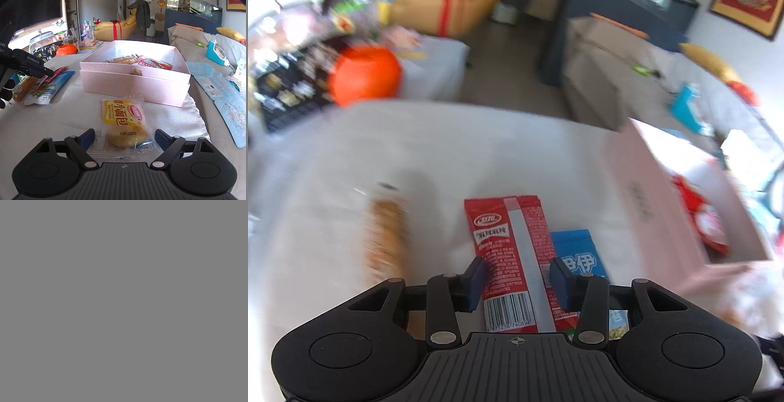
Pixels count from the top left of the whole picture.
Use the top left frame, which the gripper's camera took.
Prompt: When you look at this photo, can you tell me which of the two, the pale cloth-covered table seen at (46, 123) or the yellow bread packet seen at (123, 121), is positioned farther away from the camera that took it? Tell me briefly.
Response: Looks like the pale cloth-covered table.

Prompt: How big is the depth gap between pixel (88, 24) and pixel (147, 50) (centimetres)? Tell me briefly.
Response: By about 243.6 centimeters.

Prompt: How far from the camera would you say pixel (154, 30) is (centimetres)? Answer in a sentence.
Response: I'd estimate 306.4 centimeters.

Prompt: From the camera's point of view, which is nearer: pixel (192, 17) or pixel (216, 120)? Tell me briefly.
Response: Pixel (216, 120), by the look of it.

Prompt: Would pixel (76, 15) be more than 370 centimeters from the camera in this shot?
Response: Nope.

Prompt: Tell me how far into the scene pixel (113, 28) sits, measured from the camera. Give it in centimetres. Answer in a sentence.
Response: I'd estimate 149.6 centimeters.

